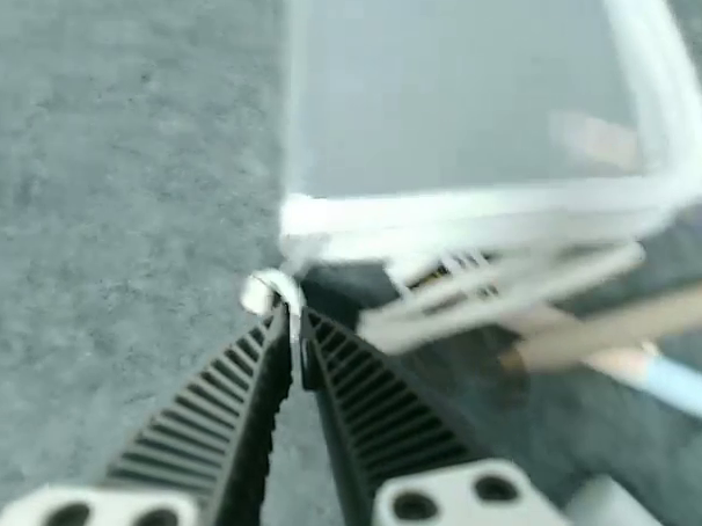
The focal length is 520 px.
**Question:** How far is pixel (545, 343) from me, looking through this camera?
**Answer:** 15.0 cm

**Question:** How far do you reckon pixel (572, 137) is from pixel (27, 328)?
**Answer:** 18.0 cm

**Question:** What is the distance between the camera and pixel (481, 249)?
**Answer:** 15.2 cm

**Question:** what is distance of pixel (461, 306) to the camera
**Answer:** 15.0 cm

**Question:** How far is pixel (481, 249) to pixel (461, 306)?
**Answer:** 1.8 cm

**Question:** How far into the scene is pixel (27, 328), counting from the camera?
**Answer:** 16.2 cm

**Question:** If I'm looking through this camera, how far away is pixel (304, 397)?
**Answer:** 15.1 cm

